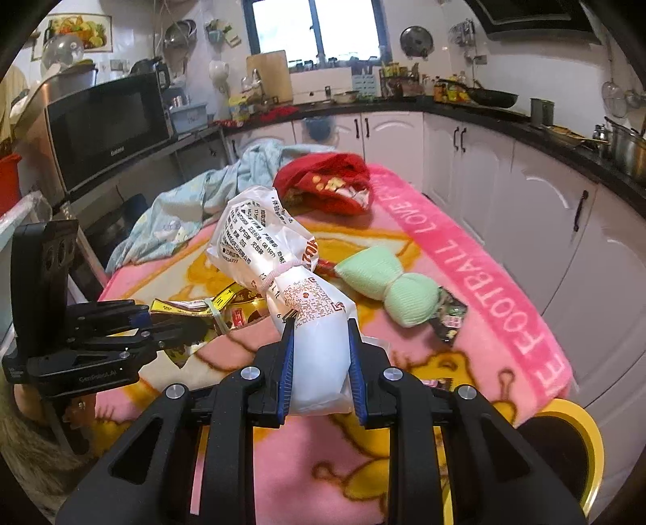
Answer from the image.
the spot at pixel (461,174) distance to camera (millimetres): 1064
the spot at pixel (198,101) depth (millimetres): 1295
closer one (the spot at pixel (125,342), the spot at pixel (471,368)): spot at pixel (125,342)
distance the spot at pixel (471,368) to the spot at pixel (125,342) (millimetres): 310
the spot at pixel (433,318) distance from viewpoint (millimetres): 239
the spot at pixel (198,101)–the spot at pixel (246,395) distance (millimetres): 1895
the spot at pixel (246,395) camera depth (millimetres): 69
